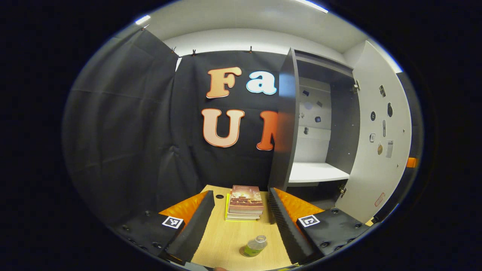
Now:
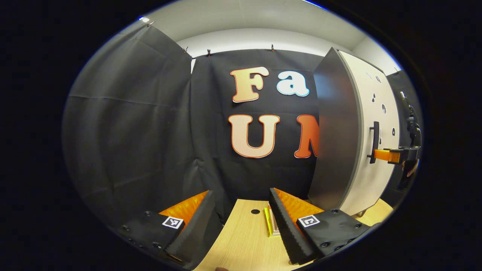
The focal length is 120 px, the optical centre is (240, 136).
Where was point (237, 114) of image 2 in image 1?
[208, 108]
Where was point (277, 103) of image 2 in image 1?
[245, 99]
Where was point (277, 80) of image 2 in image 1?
[247, 79]
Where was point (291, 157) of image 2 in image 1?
[253, 148]
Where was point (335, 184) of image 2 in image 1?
[281, 172]
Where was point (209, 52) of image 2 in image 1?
[194, 52]
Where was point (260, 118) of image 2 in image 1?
[228, 112]
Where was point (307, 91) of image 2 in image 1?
[274, 90]
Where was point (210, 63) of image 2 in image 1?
[193, 62]
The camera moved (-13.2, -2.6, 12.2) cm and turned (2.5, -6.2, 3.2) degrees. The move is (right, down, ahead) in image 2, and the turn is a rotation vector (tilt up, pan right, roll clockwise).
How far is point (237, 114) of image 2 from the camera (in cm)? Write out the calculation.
Match in image 1: (208, 108)
Lens distortion: too large to triangulate
Depth by eye: about 77.6 cm
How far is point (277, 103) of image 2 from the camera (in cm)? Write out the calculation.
Match in image 1: (245, 99)
Lens distortion: too large to triangulate
Depth by eye: about 72.3 cm
